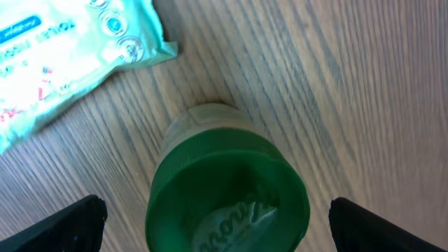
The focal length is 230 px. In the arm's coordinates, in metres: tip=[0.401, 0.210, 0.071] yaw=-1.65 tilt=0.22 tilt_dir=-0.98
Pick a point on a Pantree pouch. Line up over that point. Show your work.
Pantree pouch: at (72, 40)
Going straight down, the gripper lands at: (221, 208)
Error right in the image ≈ -0.068 m
Error up in the image ≈ 0.068 m
Image right, in the arm's axes = (cos(yaw), sin(yaw)) = (cos(-1.65), sin(-1.65)) = (-0.079, -0.997)
Image up, in the arm's axes = (-sin(yaw), cos(yaw)) = (0.997, -0.079)
Move = error right × image right + error up × image up = -0.068 × (-0.079, -0.997) + 0.068 × (0.997, -0.079) = (0.073, 0.062) m
Target = tip + move = (0.401, 0.210) + (0.073, 0.062) = (0.474, 0.272) m
Length of the move = √(0.073² + 0.062²) = 0.096 m
Lined up before moving (within 0.02 m)? 0.096 ≥ 0.02, so no
